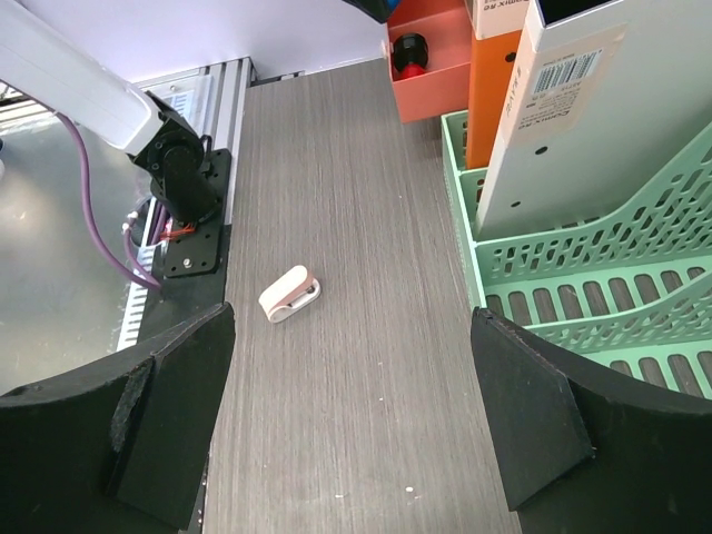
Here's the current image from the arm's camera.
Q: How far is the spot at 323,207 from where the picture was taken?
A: 537 mm.
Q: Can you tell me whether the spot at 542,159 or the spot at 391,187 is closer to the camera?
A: The spot at 542,159.
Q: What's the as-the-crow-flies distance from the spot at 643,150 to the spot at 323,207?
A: 339 mm.
